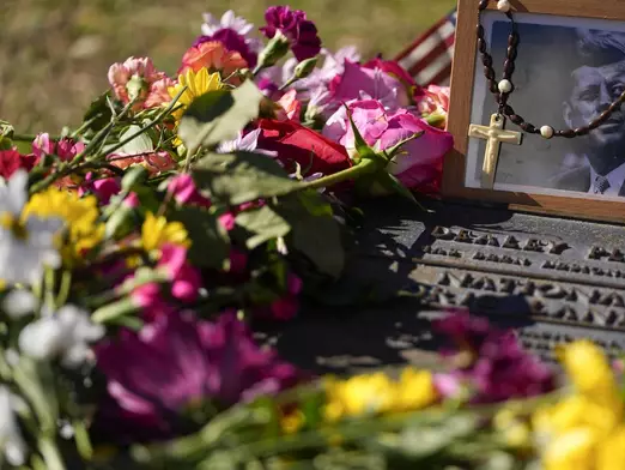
Q: Depth check: is the gold crucifix at pixel [492, 145] in front of the magenta flower at pixel [183, 374] from the camera's point of view? (yes/no)
A: no
Q: Compute the depth of the pink carnation at pixel [139, 83] in camera coordinates. (in meters)
A: approximately 1.081 metres
Q: From the viewpoint of this shot, is pixel [474, 395] under 0.3 metres away? (yes/no)
A: no
Q: How far into the scene is pixel [374, 403], counting from the camera, in meters?
A: approximately 0.733 metres
